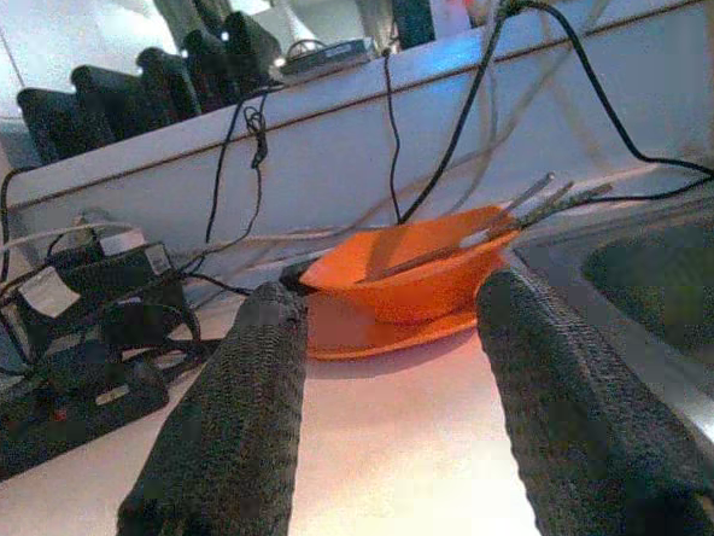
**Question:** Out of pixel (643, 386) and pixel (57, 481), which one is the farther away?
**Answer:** Pixel (57, 481), it's more distant.

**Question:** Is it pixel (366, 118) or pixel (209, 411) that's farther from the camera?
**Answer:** Pixel (366, 118), by depth.

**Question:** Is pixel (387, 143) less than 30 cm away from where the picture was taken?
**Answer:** No.

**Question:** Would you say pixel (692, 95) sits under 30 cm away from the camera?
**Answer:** No.

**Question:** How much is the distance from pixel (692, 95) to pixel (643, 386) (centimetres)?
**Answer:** ~59.8 cm

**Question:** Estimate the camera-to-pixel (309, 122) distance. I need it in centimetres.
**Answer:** 56.5 cm.

